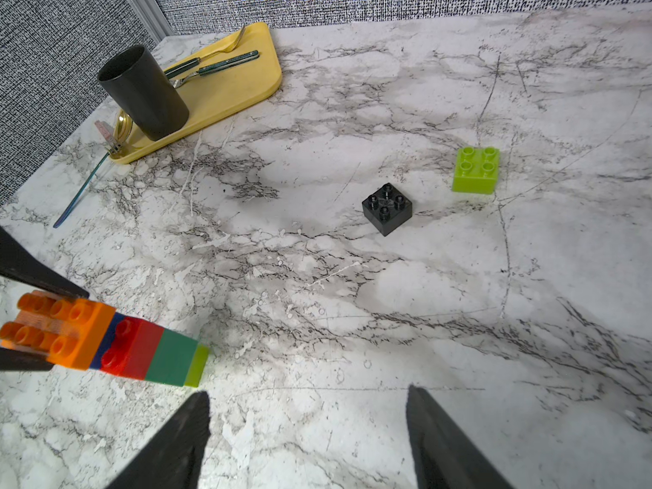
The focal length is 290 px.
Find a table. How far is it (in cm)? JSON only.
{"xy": [349, 309], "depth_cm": 24.1}
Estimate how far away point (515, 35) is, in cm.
33.2
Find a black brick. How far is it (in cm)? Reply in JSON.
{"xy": [386, 207], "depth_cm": 25.2}
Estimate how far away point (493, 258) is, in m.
0.224
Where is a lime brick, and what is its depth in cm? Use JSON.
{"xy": [476, 170], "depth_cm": 24.3}
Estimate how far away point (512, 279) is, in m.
0.213
